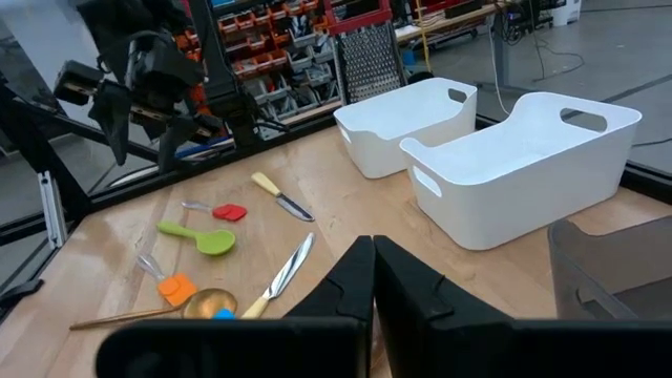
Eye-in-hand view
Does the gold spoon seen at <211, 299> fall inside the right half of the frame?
no
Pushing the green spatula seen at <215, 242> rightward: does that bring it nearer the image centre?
yes
